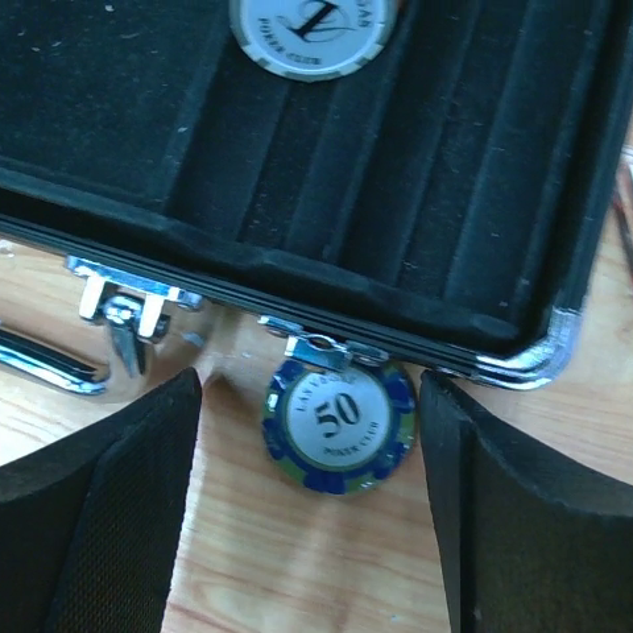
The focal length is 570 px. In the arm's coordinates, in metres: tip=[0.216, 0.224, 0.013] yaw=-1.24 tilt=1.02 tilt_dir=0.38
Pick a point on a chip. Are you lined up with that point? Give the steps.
Chip: pixel (340, 416)
Spot straight below the gripper: (311, 387)
Error right in the image ≈ 0.008 m
Error up in the image ≈ -0.007 m
Image right, in the arm's axes = (cos(yaw), sin(yaw)) = (cos(-1.24), sin(-1.24)) = (0.325, -0.946)
Image up, in the arm's axes = (-sin(yaw), cos(yaw)) = (0.946, 0.325)
Move = error right × image right + error up × image up = 0.008 × (0.325, -0.946) + (-0.007) × (0.946, 0.325) = (-0.004, -0.010) m
Goal = tip + move = (0.216, 0.224) + (-0.004, -0.010) = (0.212, 0.214) m
Length of the move = √((-0.004)² + (-0.010)²) = 0.011 m
Lined up (within 0.02 m)? 0.011 < 0.02, so yes
